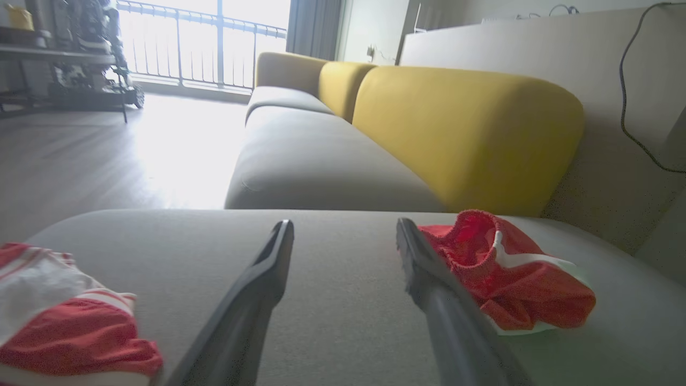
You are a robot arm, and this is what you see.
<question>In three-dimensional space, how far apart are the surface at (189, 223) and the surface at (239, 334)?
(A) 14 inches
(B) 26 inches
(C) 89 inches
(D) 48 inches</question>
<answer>A</answer>
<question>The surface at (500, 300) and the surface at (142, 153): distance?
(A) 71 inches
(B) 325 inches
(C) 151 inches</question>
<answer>A</answer>
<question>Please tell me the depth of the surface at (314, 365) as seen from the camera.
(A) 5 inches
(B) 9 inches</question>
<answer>B</answer>
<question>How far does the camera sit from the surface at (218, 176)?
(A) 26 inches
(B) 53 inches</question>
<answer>B</answer>
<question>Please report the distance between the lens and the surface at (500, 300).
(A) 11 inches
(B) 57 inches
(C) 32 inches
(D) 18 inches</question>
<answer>A</answer>
